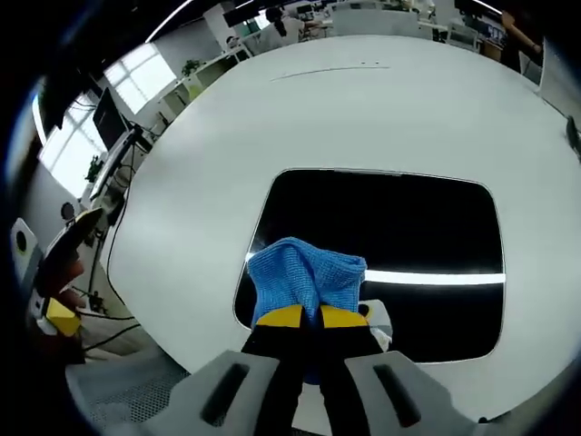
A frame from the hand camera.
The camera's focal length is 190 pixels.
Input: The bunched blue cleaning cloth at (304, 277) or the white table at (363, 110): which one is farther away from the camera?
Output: The white table
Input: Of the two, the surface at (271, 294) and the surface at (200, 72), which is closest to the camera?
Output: The surface at (271, 294)
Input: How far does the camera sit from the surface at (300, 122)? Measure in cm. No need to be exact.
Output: 25 cm
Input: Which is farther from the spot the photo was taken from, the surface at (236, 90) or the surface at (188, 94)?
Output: The surface at (188, 94)
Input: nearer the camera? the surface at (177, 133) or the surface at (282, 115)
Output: The surface at (282, 115)
